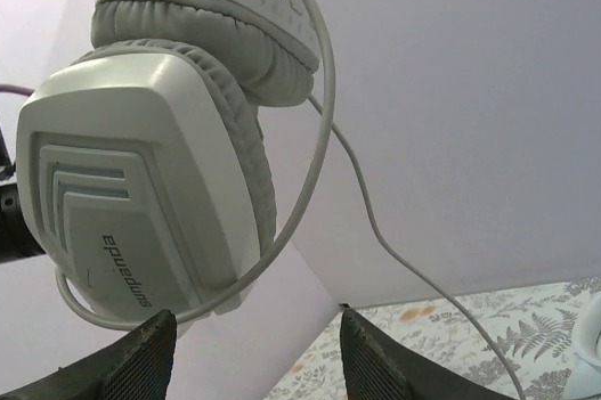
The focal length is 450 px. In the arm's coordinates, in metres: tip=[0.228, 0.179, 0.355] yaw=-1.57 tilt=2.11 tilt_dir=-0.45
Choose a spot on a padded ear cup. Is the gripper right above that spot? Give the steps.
Padded ear cup: pixel (238, 115)
Going straight down, the gripper lands at: (256, 320)
Error right in the image ~ 0.035 m, after correcting for the viewing angle (in raw pixels, the point is left of the landing spot)
Error up in the image ~ 0.014 m
Image right, in the arm's axes = (cos(yaw), sin(yaw)) = (cos(-1.57), sin(-1.57)) = (0.001, -1.000)
Image up, in the arm's axes = (-sin(yaw), cos(yaw)) = (1.000, 0.001)
Move = error right * image right + error up * image up = 0.035 * (0.001, -1.000) + 0.014 * (1.000, 0.001) = (0.014, -0.035) m
New position = tip + move = (0.228, 0.179) + (0.014, -0.035) = (0.242, 0.144) m
Length of the move = sqrt(0.014**2 + (-0.035)**2) = 0.038 m
Lined up (within 0.02 m)? 0.038 >= 0.02, so no
